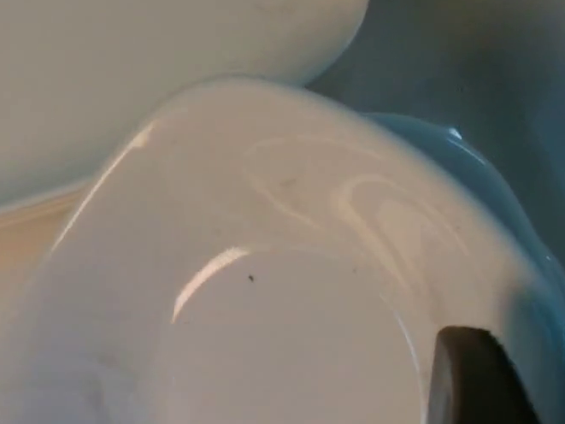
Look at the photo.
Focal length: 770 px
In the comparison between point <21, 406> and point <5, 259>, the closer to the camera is point <21, 406>.
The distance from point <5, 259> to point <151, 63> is 84 millimeters.
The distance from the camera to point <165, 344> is 208 millimeters.
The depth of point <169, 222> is 201 millimeters.
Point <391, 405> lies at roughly 201 millimeters from the camera.
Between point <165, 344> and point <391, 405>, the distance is 62 millimeters.
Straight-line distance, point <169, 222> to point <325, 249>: 41 millimeters.
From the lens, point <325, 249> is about 202 millimeters away.
